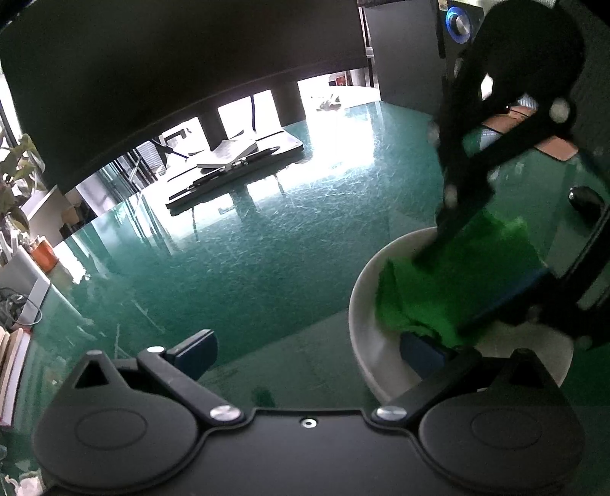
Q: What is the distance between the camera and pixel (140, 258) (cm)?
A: 29.7 centimetres
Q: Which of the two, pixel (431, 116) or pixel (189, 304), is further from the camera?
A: Pixel (431, 116)
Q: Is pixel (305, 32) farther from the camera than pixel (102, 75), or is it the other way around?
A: Pixel (305, 32)
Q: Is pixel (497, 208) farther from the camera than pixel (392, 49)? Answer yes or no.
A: No
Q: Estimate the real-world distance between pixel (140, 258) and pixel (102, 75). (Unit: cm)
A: 26.1 centimetres
